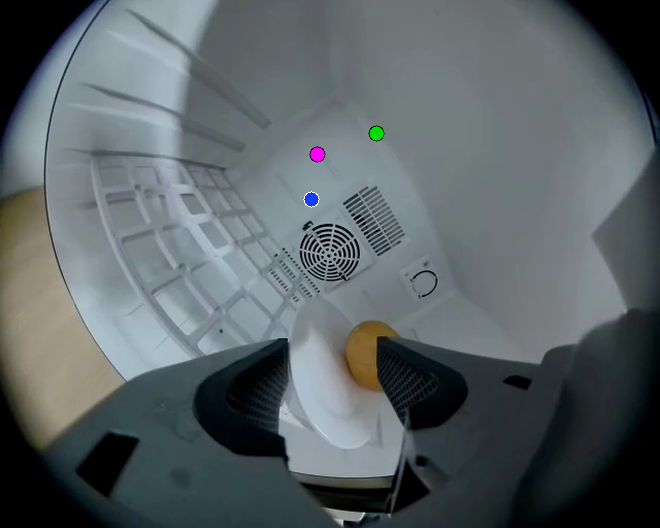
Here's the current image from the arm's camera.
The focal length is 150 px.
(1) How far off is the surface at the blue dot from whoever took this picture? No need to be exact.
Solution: 18 cm.
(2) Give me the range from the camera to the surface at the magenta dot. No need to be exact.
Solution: 16 cm.
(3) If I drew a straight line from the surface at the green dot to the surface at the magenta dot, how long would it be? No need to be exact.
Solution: 7 cm.
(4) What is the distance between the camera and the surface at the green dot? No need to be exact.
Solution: 15 cm.
